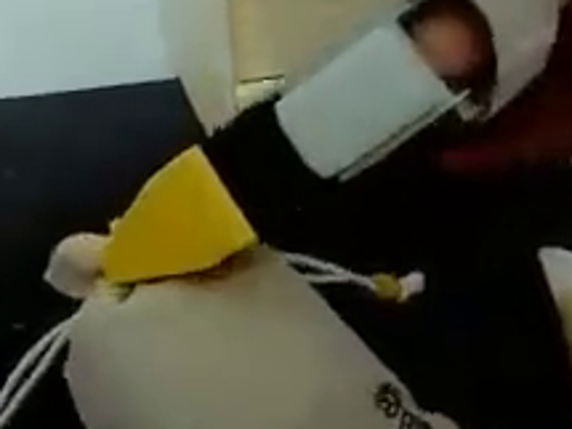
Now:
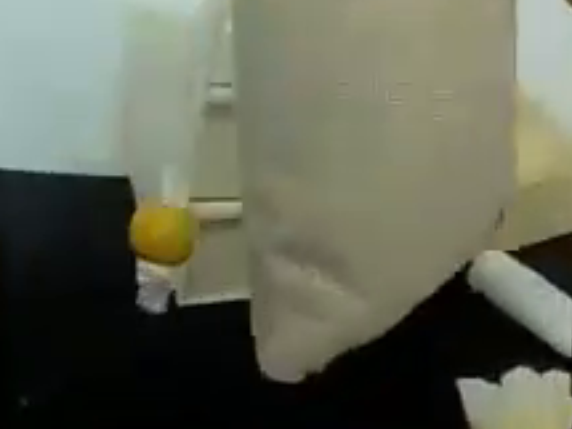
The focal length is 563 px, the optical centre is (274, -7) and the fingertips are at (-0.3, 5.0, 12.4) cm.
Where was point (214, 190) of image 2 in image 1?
[257, 69]
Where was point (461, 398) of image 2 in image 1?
[543, 266]
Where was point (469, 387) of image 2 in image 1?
[551, 256]
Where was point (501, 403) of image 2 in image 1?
out of view
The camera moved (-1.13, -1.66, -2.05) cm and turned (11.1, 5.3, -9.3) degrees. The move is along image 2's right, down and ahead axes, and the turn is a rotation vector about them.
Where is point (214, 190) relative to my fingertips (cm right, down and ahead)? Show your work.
In image 1: (257, 69)
Lens distortion: too large to triangulate
Depth: about 26.6 cm
Right of the camera: about -3.0 cm
Down from the camera: about 9.7 cm
Offset = (right, down, depth) - fingertips = (-3.0, 9.7, 26.6) - (-0.3, 5.0, 12.4) = (-2.7, 4.7, 14.2) cm
Between the fingers? no
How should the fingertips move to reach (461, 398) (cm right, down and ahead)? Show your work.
In image 1: (543, 266)
Lens distortion: too large to triangulate
Depth: about 17.0 cm
Right of the camera: about 7.3 cm
Down from the camera: about 15.8 cm
Offset = (right, down, depth) - fingertips = (7.3, 15.8, 17.0) - (-0.3, 5.0, 12.4) = (7.6, 10.8, 4.6) cm
Between the fingers? no
